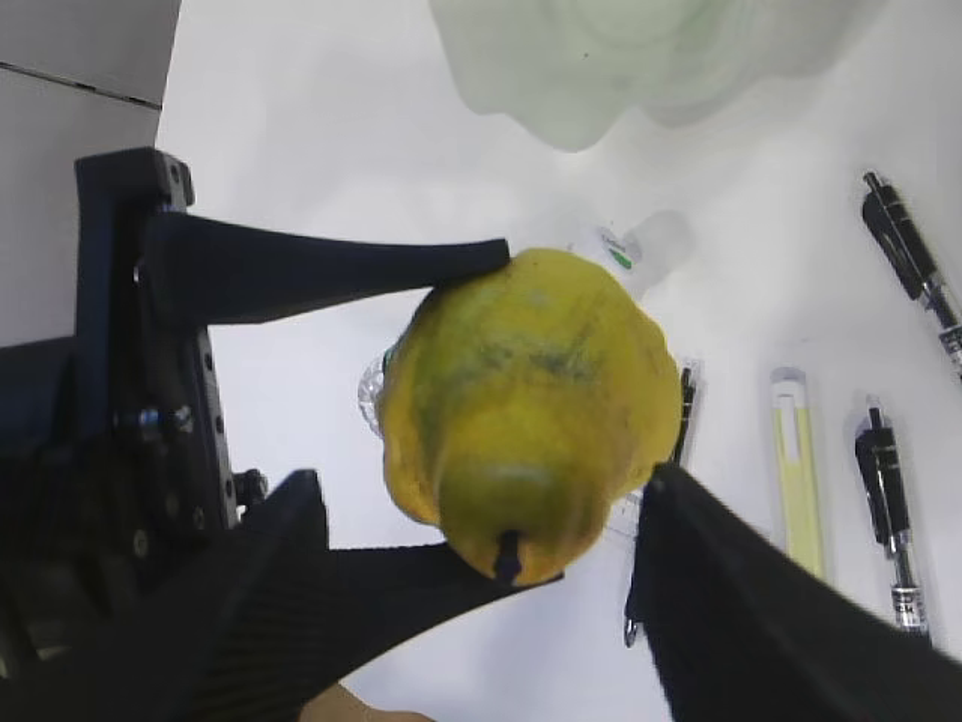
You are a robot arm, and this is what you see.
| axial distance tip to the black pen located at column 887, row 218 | 20.8 cm |
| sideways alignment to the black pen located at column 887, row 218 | 18.1 cm to the right |
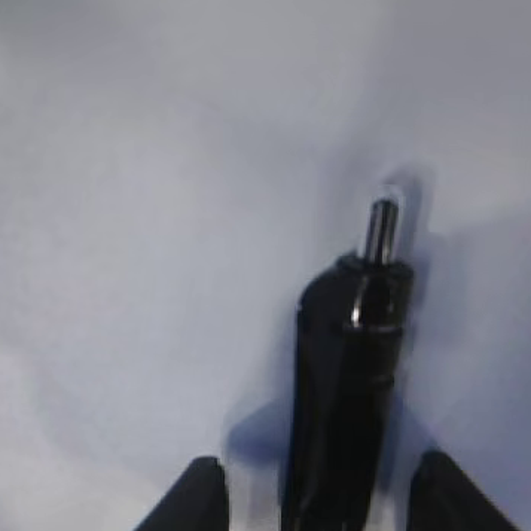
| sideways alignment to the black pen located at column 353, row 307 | 0.6 cm to the right |
